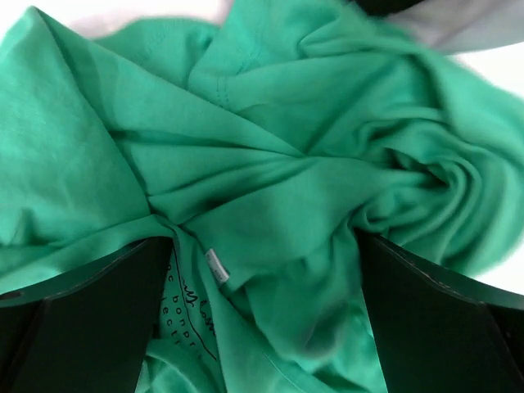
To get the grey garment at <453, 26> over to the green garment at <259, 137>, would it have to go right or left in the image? Left.
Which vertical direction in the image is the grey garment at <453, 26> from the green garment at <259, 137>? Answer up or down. Up.
